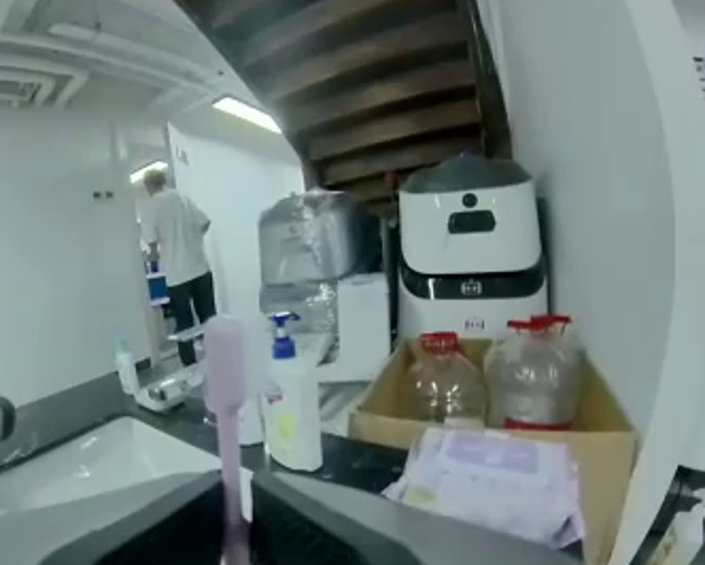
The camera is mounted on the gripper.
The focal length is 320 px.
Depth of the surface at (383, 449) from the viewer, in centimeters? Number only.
41.4
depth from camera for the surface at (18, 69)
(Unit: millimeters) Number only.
1084
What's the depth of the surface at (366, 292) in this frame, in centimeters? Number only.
106.5
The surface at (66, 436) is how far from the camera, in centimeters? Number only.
38.0
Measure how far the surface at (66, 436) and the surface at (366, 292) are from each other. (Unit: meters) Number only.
0.906
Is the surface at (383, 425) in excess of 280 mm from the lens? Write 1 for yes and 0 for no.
1
